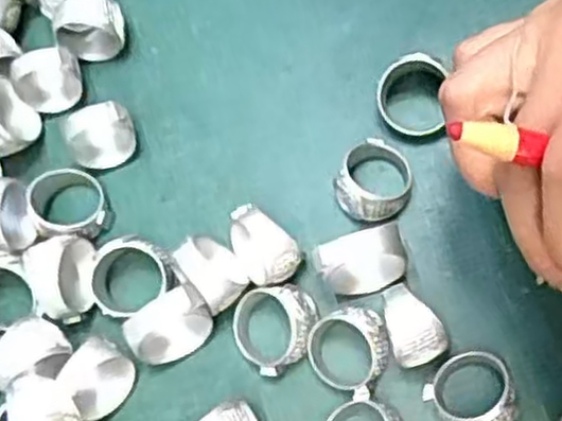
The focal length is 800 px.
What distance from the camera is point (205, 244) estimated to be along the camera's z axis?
0.27m

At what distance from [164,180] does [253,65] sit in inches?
2.06

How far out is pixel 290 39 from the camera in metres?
0.29

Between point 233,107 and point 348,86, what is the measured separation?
0.137ft

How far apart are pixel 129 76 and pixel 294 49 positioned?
0.06m

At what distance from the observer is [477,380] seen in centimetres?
24.6

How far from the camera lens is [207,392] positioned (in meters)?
0.26

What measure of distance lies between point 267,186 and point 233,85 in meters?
0.04

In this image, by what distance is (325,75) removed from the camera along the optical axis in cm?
28.4

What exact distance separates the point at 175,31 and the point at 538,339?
6.70 inches

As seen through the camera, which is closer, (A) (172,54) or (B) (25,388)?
(B) (25,388)

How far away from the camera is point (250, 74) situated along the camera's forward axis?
0.952 ft

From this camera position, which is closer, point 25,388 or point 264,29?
point 25,388

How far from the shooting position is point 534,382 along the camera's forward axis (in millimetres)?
241

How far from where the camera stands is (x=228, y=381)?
26.2cm

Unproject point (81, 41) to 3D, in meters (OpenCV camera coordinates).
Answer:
(-0.072, -0.062, 0.301)

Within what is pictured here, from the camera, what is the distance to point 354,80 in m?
0.28

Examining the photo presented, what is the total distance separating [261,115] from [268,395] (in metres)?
0.10

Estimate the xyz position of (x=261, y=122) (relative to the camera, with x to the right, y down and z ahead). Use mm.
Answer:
(-6, -31, 285)

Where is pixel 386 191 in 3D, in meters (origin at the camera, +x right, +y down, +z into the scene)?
(0.036, -0.007, 0.269)

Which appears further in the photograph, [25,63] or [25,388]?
[25,63]
